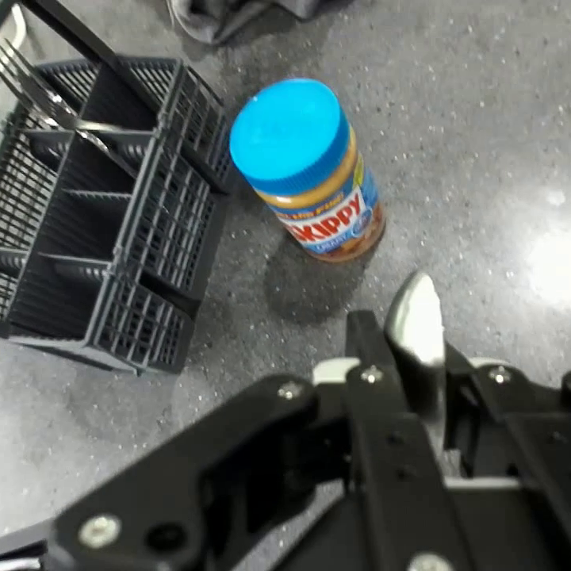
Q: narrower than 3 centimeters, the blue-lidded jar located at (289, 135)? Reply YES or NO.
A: NO
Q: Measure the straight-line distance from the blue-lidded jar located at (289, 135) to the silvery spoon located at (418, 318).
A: 20.4 centimeters
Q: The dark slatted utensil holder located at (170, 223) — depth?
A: 42.0 centimeters
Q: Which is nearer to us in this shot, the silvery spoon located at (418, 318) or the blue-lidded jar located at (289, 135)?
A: The silvery spoon
